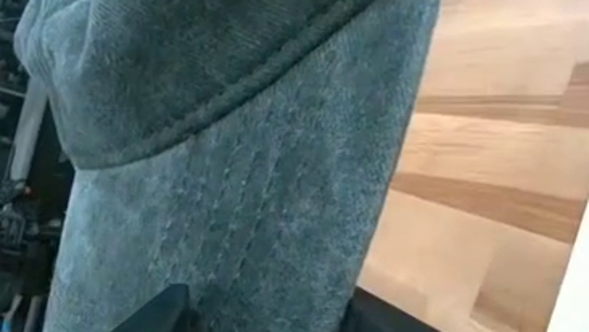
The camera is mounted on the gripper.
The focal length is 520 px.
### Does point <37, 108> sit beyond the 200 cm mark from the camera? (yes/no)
No

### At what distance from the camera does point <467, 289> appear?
About 24.5 cm

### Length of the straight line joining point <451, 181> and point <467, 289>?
About 5.5 cm

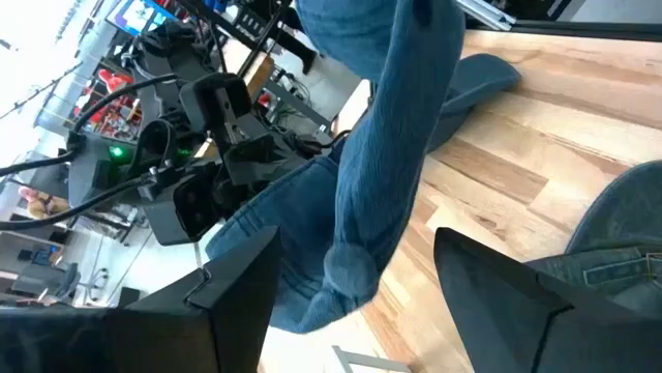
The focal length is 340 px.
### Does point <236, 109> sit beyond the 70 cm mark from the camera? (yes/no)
No

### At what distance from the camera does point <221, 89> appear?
About 28.2 cm

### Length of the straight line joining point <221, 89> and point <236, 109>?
About 2.2 cm

